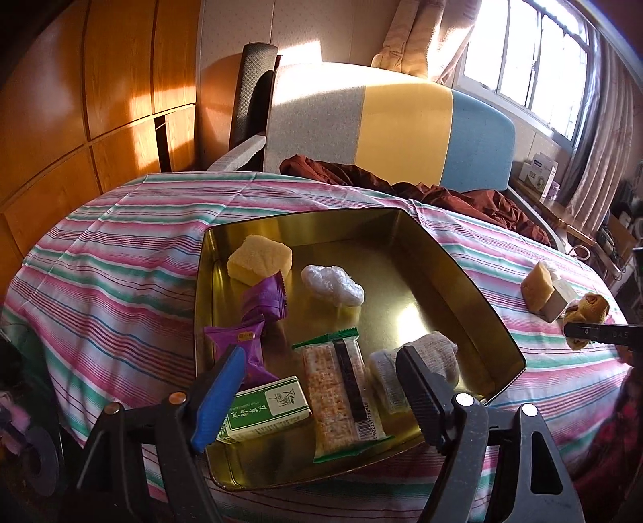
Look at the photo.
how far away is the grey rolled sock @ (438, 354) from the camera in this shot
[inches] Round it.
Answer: 7 in.
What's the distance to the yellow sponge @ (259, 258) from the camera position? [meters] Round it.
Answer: 0.27 m.
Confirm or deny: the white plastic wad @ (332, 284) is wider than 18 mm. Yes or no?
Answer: Yes.
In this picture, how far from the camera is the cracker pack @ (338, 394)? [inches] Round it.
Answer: 7 in.
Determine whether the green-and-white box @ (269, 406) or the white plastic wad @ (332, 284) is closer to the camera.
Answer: The green-and-white box.
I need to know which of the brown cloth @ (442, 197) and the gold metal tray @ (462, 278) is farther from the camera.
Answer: The brown cloth.
